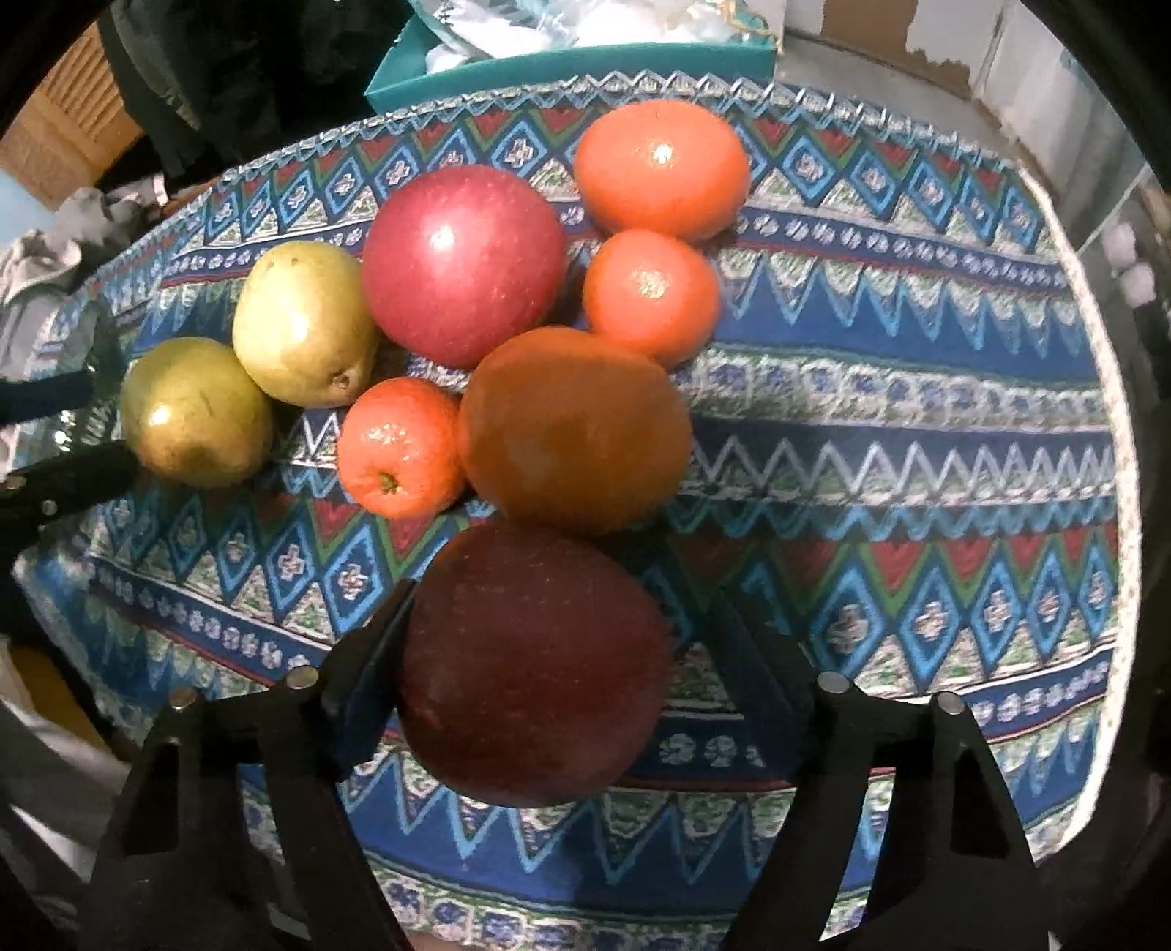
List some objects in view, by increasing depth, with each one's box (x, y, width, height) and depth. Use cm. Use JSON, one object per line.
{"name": "dark red apple", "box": [400, 522, 272, 285], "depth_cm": 7.8}
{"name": "orange tangerine", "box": [457, 326, 235, 209], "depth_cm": 10.3}
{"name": "dark red apple", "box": [363, 165, 204, 204], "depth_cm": 11.2}
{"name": "orange tangerine", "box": [574, 99, 176, 142], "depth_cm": 12.1}
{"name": "orange tangerine", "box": [583, 230, 137, 138], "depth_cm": 12.4}
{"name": "yellow green pear", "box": [233, 241, 145, 166], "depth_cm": 12.8}

